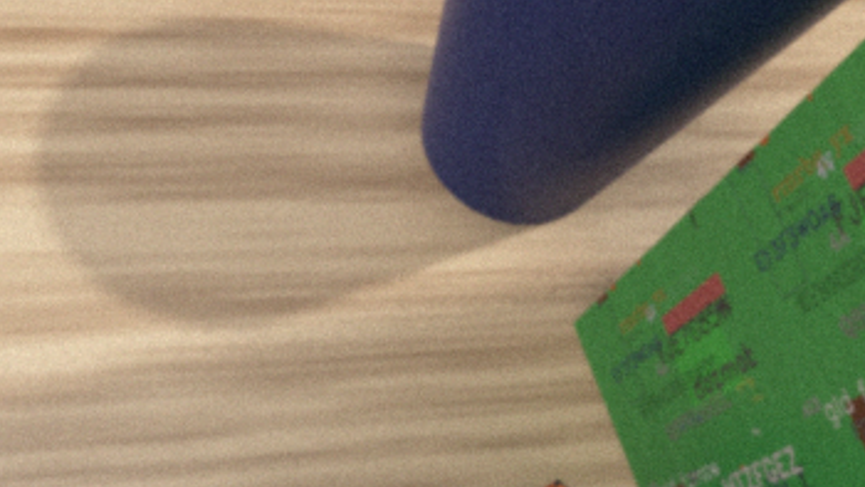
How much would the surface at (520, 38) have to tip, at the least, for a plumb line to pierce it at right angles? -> Approx. 83 degrees
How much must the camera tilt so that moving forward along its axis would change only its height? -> Approx. 28 degrees
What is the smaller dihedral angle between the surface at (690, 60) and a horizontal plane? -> Approx. 83 degrees
